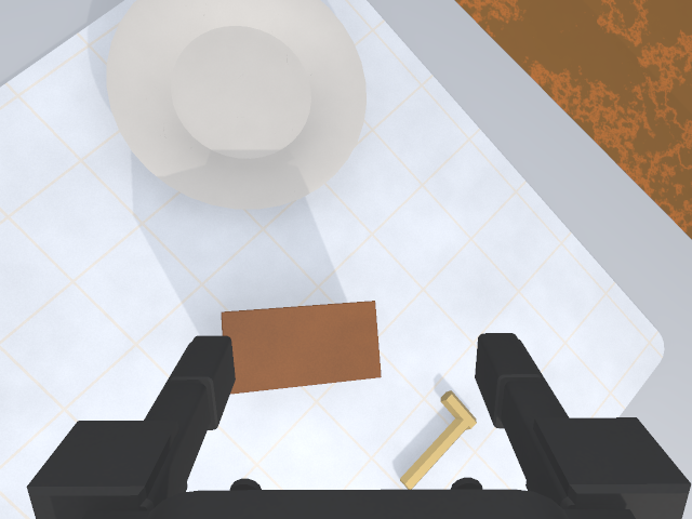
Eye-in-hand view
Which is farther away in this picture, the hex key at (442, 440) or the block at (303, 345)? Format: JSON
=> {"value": "hex key"}
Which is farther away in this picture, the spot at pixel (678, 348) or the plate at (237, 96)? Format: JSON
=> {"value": "spot at pixel (678, 348)"}
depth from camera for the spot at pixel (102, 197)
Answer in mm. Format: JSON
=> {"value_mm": 284}
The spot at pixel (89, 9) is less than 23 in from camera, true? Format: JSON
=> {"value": true}
